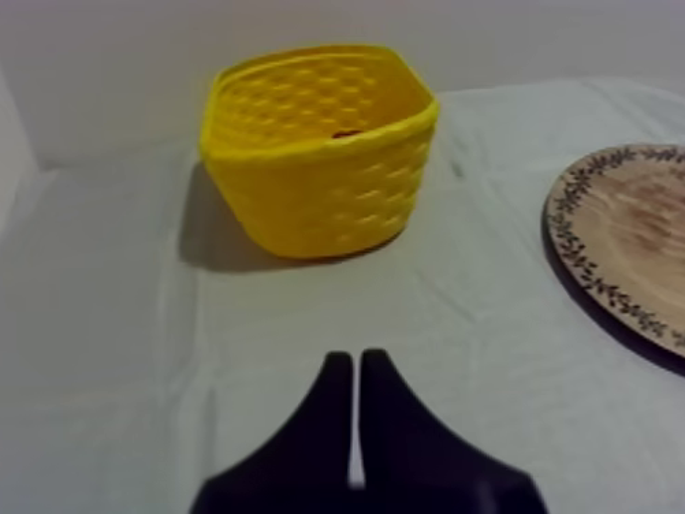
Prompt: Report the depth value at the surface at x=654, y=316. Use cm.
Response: 33.9 centimetres

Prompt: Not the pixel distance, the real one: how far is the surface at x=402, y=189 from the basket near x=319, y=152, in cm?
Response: 8.4 centimetres

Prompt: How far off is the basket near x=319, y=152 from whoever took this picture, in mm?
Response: 369 millimetres

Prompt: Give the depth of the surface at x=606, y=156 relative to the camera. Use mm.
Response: 506 millimetres

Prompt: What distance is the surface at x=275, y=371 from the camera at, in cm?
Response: 36.0 centimetres

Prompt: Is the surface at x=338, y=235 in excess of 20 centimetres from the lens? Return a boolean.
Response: true

